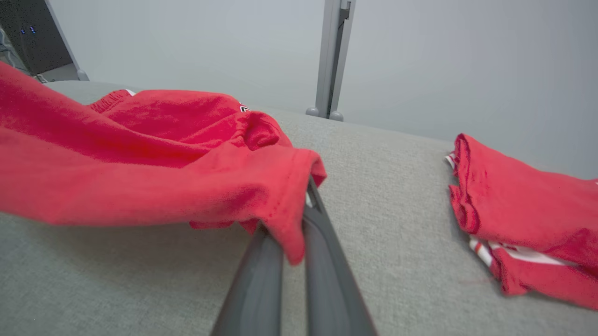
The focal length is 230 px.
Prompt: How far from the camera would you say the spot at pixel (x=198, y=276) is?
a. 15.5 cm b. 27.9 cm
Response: a. 15.5 cm

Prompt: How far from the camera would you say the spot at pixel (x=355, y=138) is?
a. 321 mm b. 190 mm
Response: a. 321 mm

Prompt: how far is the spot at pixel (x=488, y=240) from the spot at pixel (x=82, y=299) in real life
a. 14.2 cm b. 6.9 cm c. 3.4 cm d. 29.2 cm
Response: d. 29.2 cm

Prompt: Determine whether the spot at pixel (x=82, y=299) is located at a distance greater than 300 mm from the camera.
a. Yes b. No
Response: b. No

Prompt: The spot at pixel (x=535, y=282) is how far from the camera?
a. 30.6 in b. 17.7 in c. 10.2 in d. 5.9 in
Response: d. 5.9 in

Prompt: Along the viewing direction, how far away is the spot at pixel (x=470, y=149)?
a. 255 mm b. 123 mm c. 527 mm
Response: a. 255 mm

